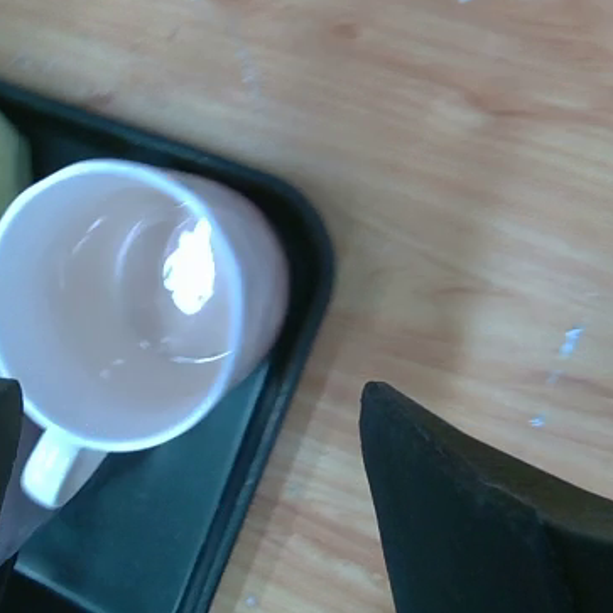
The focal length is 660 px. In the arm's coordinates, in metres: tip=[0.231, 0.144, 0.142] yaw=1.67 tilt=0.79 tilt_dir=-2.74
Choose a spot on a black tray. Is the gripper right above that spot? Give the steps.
Black tray: pixel (113, 585)
Spot straight below the gripper: (241, 359)
Error right in the image ≈ -0.084 m
Error up in the image ≈ -0.131 m
Image right, in the arm's axes = (cos(yaw), sin(yaw)) = (cos(1.67), sin(1.67)) = (-0.099, 0.995)
Image up, in the arm's axes = (-sin(yaw), cos(yaw)) = (-0.995, -0.099)
Move = error right · image right + error up · image up = -0.084 · (-0.099, 0.995) + (-0.131) · (-0.995, -0.099) = (0.139, -0.071) m
Target = tip + move = (0.231, 0.144) + (0.139, -0.071) = (0.370, 0.073) m
Distance to move = √(0.139² + (-0.071)²) = 0.156 m
Lined up (within 0.02 m)? 0.156 ≥ 0.02, so no
